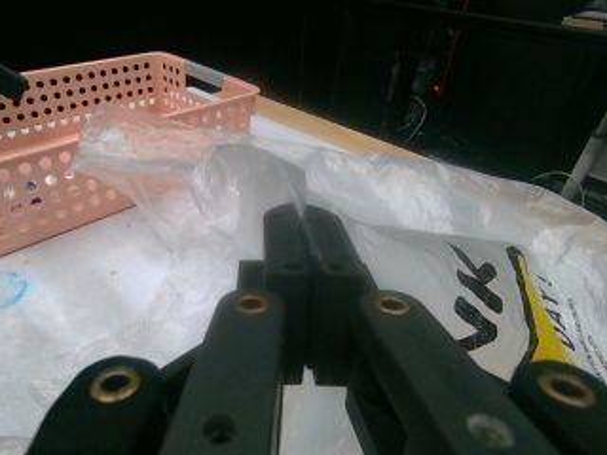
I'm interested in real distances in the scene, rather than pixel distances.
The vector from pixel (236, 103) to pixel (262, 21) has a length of 38.5 in.
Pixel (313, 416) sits 8.4 in from the camera.
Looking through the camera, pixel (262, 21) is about 48.7 in away.
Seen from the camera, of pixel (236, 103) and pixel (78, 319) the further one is pixel (236, 103).
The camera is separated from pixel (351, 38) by 58.4 in.
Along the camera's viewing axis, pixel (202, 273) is 12.1 in out.
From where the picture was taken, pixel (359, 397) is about 3.0 in away.
